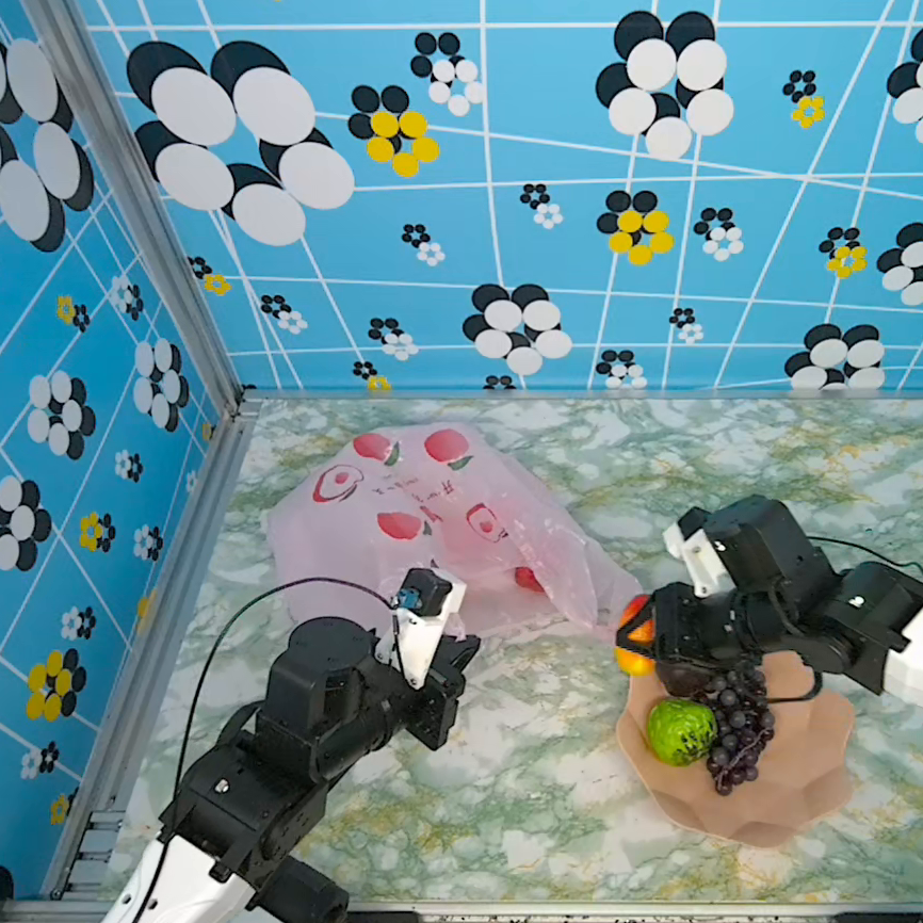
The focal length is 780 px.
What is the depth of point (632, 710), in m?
0.86
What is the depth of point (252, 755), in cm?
56.6
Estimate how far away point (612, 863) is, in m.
0.81
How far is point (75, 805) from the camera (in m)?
0.89
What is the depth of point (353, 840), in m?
0.82
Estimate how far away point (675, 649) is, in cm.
66.0
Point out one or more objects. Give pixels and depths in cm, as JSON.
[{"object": "purple grape bunch", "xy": [741, 745], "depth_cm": 83.0}]
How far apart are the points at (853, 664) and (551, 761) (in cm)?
43.0
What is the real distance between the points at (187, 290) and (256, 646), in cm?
50.2
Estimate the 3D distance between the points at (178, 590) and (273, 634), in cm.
16.7
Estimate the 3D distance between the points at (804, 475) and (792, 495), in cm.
4.0
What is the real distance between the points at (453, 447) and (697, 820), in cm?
50.0
